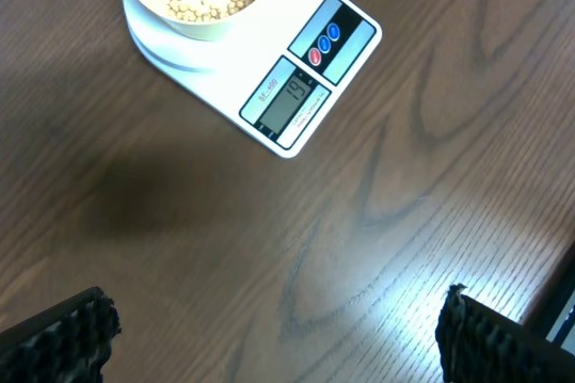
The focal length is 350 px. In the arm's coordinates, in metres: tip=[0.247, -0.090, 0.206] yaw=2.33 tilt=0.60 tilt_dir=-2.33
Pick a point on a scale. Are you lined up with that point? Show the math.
Scale: at (272, 74)
Going straight down, the gripper lands at: (286, 262)
Gap right in the picture: about -0.013 m
Gap up in the picture: about 0.164 m
Picture right, in the arm's axes = (cos(yaw), sin(yaw)) = (cos(2.33), sin(2.33)) = (-0.688, 0.725)
Picture up, in the arm's axes = (-sin(yaw), cos(yaw)) = (-0.725, -0.688)
Move = gap right * picture right + gap up * picture up = -0.013 * (-0.688, 0.725) + 0.164 * (-0.725, -0.688) = (-0.110, -0.122) m
New position = tip + move = (0.247, -0.090) + (-0.110, -0.122) = (0.137, -0.212) m
Distance to move = sqrt((-0.110)^2 + (-0.122)^2) = 0.164 m
Lined up (within 0.02 m)? 0.164 >= 0.02, so no
